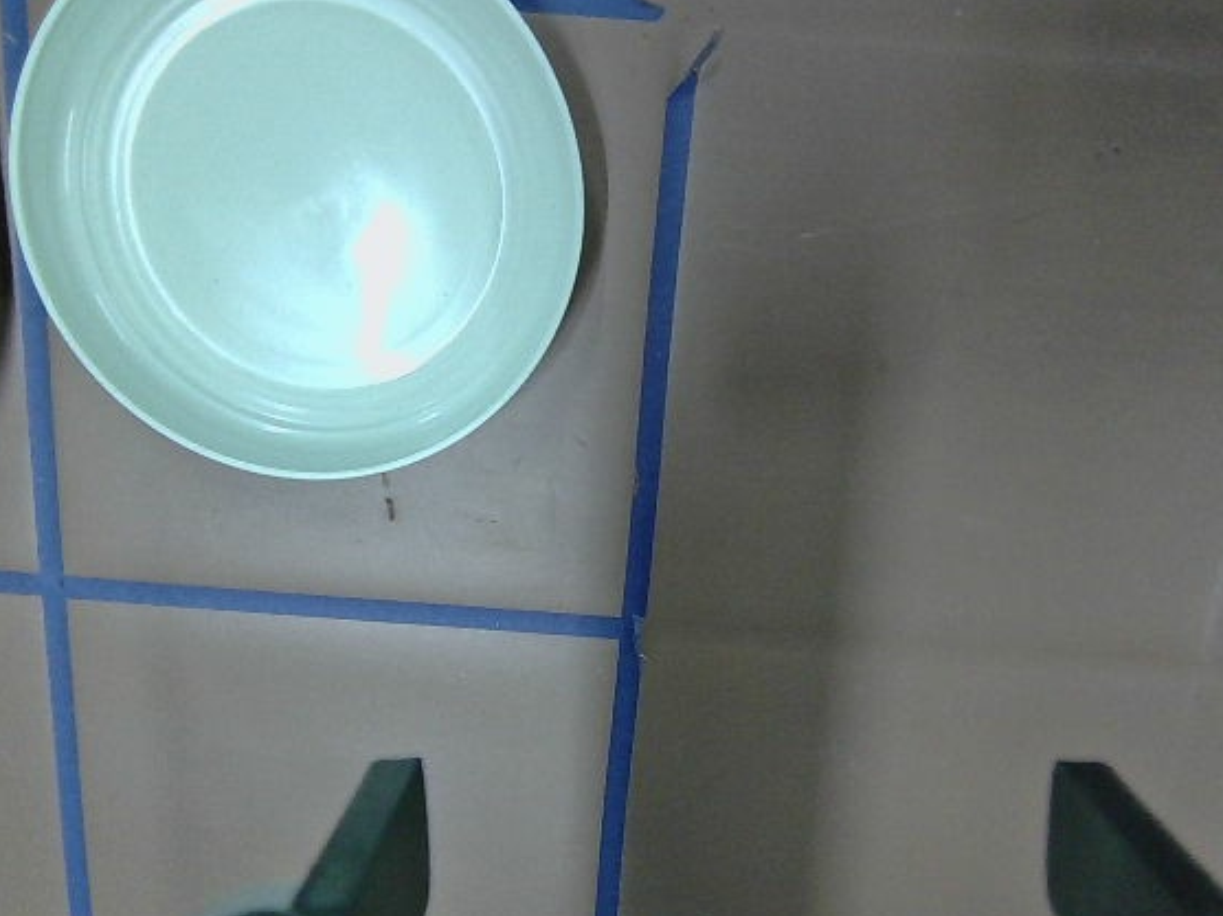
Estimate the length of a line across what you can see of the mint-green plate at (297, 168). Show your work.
Actual size ≈ 19.8 cm
Opposite edges: (14, 203), (580, 203)
Apparent size = 580 - 14 = 566 px
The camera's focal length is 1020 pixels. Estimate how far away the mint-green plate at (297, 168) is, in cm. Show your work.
Depth = focal length × actual size / apparent size = 1020 × 19.8 / 566 = 35.7 cm
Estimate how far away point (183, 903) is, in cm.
45.6
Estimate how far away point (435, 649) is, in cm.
42.4
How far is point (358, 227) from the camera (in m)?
0.377
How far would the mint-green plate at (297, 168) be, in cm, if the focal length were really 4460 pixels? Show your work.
Depth = focal length × actual size / apparent size = 4460 × 19.8 / 566 = 156.0 cm
